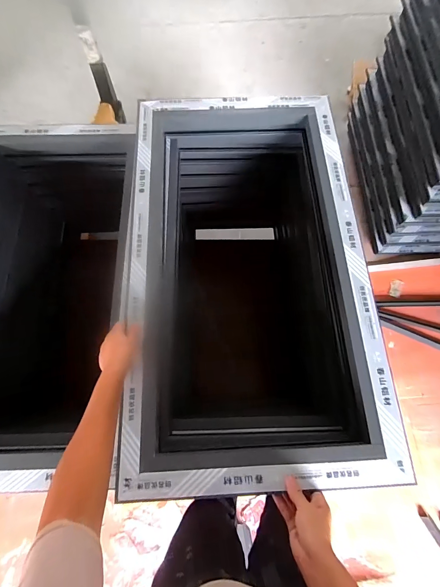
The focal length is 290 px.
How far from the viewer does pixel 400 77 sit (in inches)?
54.09

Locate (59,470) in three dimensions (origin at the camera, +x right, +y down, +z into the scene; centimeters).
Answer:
(-21.8, 24.1, 39.3)

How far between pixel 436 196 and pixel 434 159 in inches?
5.74

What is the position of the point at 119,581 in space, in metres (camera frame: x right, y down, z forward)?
(-0.395, 1.132, 1.138)

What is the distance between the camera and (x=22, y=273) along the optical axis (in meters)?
1.055

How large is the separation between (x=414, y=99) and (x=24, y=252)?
1739mm

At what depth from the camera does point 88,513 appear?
0.373m

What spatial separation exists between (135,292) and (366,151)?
162.5cm

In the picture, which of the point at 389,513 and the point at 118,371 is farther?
the point at 389,513

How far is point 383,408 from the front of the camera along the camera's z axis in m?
0.568

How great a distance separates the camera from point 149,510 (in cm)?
121.2

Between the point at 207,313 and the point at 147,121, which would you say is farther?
the point at 207,313

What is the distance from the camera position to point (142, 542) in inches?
46.43

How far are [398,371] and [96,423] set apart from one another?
142.5cm

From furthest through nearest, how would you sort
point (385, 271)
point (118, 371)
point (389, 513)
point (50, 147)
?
1. point (385, 271)
2. point (389, 513)
3. point (50, 147)
4. point (118, 371)

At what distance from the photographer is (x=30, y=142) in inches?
37.82

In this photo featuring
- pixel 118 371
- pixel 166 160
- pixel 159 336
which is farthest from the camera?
pixel 166 160

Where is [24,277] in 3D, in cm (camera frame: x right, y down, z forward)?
(-72.1, -6.0, 106.7)

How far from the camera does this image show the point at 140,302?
2.082 ft

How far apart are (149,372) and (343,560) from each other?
123.9 cm

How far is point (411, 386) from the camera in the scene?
135.9cm

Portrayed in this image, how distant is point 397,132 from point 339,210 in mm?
1028

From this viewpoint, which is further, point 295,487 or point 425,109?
point 425,109
